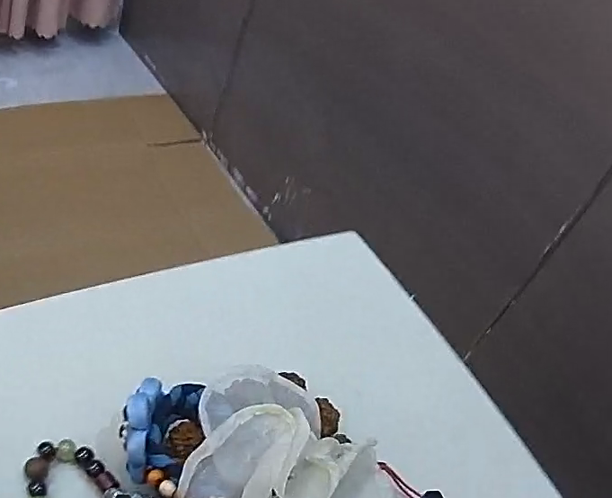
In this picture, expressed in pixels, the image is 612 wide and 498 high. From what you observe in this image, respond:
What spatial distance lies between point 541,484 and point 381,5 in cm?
72.8

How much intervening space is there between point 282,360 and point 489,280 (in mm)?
505

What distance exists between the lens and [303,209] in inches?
39.38

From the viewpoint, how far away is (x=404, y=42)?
0.77m

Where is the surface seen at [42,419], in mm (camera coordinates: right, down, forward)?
(-108, 66, 201)

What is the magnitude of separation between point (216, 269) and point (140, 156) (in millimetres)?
921

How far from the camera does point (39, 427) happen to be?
0.20 m

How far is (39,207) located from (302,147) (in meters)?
0.49

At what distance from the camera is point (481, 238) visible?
70.7 cm

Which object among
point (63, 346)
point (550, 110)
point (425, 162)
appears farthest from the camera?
point (425, 162)

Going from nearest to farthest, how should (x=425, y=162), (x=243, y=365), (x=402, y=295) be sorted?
(x=243, y=365)
(x=402, y=295)
(x=425, y=162)

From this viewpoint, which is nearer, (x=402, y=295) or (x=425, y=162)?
(x=402, y=295)

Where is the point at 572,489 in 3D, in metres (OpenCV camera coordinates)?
(0.353, 0.294, 0.610)

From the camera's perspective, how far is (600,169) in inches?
22.09

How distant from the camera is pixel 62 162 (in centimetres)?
105.3

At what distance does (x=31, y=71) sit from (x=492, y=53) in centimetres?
117.9

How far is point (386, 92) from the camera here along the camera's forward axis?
31.76 inches

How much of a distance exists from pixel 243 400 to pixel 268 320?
7.5 cm

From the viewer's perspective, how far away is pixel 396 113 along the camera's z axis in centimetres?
79.8

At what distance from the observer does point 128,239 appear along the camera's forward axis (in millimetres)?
947

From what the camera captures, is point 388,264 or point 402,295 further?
point 388,264

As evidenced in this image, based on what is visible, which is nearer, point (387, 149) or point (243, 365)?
point (243, 365)

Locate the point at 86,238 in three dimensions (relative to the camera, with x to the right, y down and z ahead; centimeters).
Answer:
(-37.9, -2.9, 91.5)
